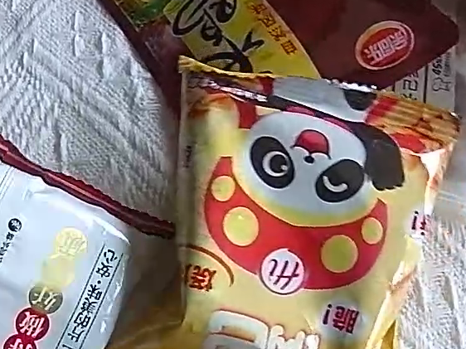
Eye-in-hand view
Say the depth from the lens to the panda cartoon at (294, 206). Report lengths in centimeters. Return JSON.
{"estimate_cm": 15.9}
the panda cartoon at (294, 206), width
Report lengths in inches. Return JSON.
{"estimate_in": 1.9}
